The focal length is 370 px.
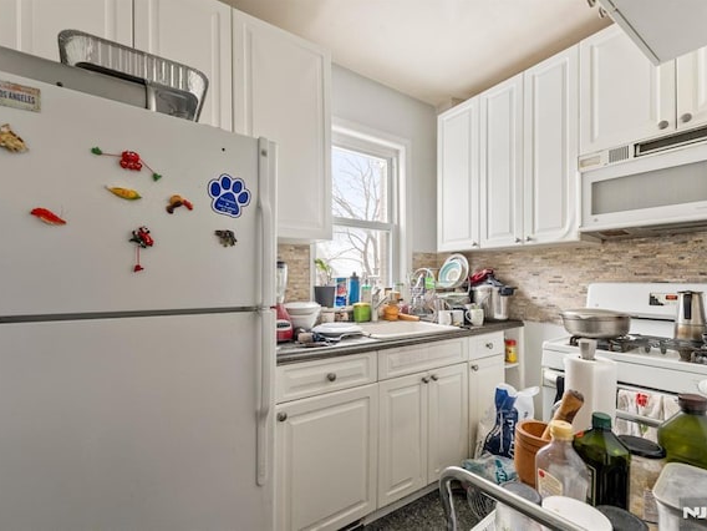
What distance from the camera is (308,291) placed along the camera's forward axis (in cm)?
224

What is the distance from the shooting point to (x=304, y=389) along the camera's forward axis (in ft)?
4.87

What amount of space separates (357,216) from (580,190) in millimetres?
1361

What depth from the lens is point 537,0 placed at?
1821 mm

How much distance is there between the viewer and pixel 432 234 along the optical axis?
2905 millimetres

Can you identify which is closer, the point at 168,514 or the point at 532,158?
the point at 168,514

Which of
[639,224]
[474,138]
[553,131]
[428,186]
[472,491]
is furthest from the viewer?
[428,186]

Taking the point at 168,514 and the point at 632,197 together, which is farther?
the point at 632,197

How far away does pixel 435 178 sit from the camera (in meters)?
2.96

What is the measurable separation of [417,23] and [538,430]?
2101 millimetres

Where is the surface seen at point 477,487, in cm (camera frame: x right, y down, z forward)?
(18, 32, 53)

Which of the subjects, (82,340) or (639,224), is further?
(639,224)

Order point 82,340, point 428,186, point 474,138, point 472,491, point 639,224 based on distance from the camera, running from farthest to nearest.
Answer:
1. point 428,186
2. point 474,138
3. point 639,224
4. point 82,340
5. point 472,491

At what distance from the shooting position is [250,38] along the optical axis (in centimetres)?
172

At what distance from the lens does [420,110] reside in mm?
2868

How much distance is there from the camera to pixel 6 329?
81 cm

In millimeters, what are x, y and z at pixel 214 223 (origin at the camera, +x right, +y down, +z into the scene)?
(-407, -123, 1080)

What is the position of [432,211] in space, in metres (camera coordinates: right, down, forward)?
(0.63, -0.43, 2.92)

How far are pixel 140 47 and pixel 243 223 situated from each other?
0.94 metres

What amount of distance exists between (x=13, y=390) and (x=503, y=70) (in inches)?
114

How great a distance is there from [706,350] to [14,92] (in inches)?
93.1

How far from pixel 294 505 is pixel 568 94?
243cm

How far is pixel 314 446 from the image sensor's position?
1504mm
